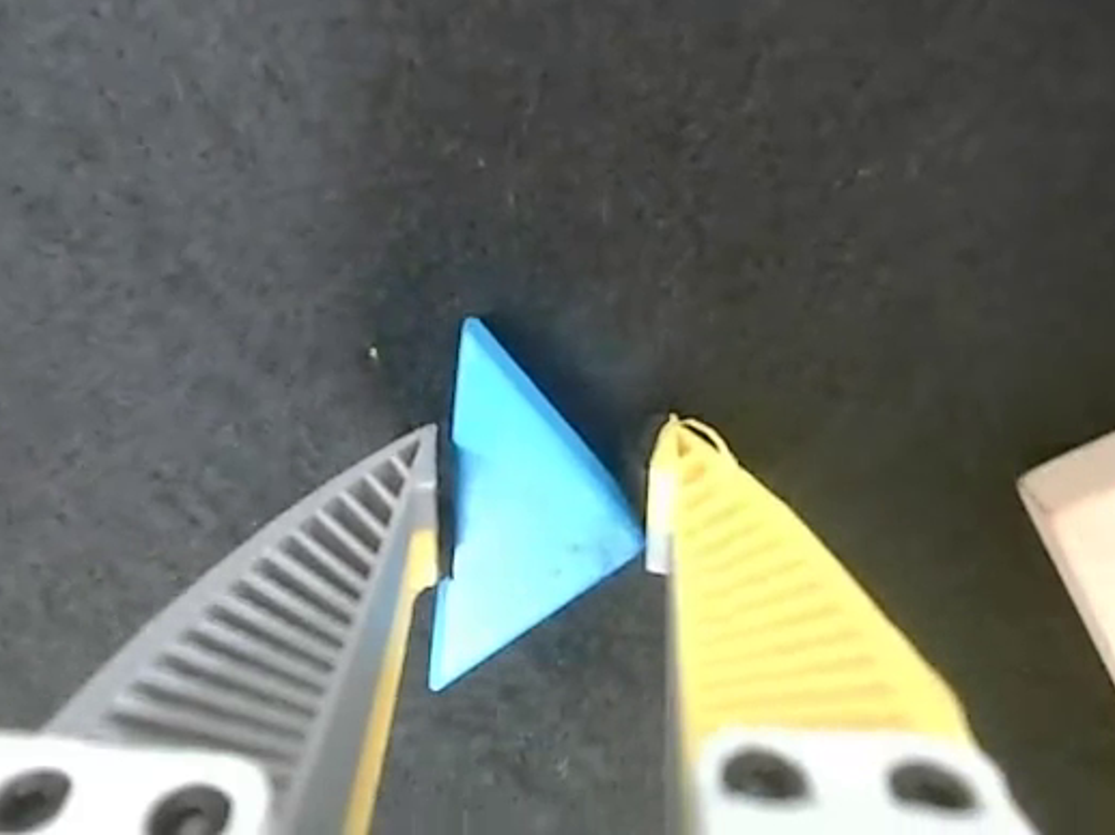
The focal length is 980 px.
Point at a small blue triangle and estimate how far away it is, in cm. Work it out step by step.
Pixel: (521, 515)
Endpoints: (455, 504), (638, 521)
Span in pixels = sqrt((638 - 455)^2 + (521 - 504)^2) = 184 px
Actual span: about 2.1 cm
Distance = focal length * actual span / span in pixels = 980 * 2.1 / 184 = 11.2 cm
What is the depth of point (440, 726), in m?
0.126
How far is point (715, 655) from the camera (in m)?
0.087
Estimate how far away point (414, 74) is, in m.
0.092
